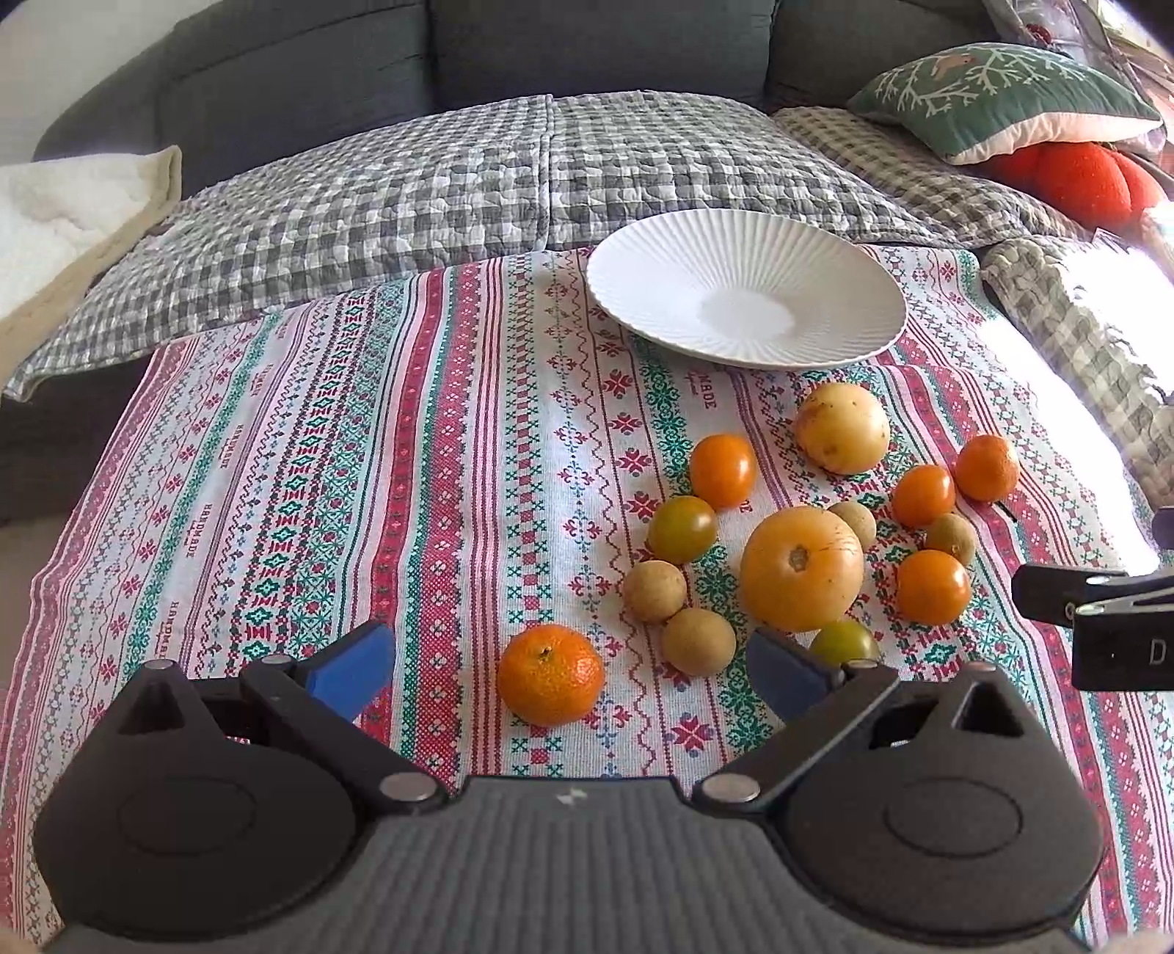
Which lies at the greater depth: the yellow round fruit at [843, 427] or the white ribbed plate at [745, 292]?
The white ribbed plate
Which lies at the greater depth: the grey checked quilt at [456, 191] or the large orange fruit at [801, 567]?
The grey checked quilt
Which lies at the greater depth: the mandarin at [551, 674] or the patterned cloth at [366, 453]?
The patterned cloth
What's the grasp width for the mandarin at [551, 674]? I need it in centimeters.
3.7 centimeters
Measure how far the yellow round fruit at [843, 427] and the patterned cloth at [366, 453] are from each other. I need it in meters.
0.258 meters
